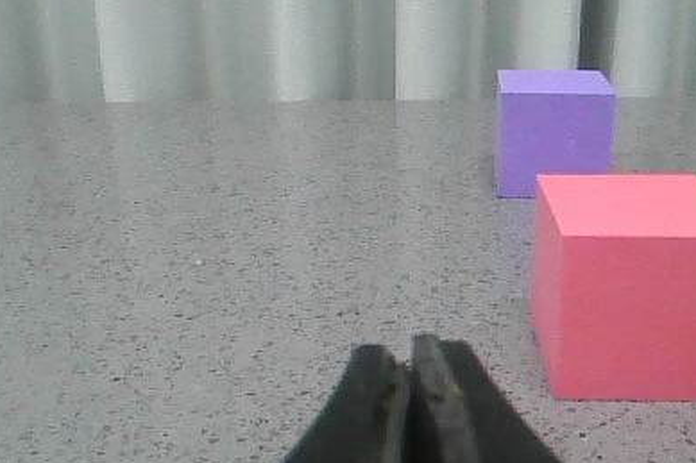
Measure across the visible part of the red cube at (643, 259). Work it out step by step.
True size ≈ 8.1 cm
Edges: (643, 176), (643, 399)
Size in the image = 399 − 176 = 223 px
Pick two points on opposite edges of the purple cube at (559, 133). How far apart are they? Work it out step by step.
True size ≈ 6.1 cm
Edges: (498, 133), (612, 133)
Size in the image = 612 − 498 = 114 px
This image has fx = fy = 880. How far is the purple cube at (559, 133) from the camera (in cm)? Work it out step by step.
Depth = focal length × true size / size in the image = 880 × 6.1 / 114 = 47.1 cm
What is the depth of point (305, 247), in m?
0.42
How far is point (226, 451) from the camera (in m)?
0.27
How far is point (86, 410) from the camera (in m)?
0.29
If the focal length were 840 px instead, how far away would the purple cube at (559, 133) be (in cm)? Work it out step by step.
Depth = focal length × true size / size in the image = 840 × 6.1 / 114 = 44.9 cm
